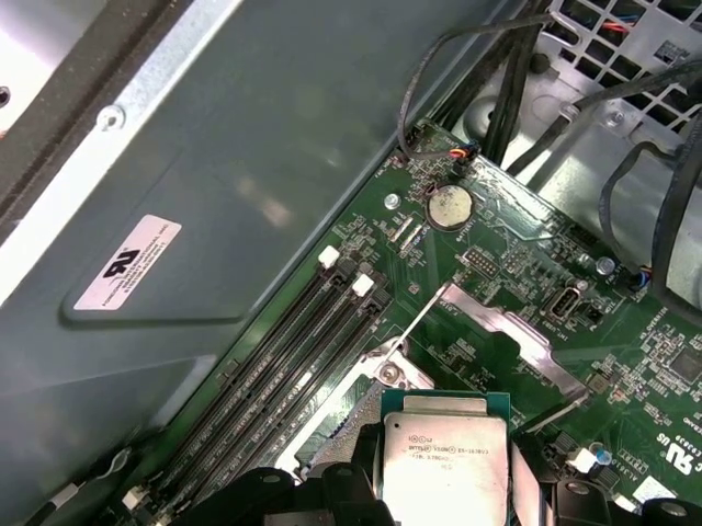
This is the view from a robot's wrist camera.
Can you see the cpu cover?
Yep.
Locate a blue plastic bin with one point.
Not in frame.
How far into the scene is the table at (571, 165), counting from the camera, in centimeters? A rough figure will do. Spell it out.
Table not visible.
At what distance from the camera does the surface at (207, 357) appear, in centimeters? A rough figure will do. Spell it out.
Twenty-one centimetres.
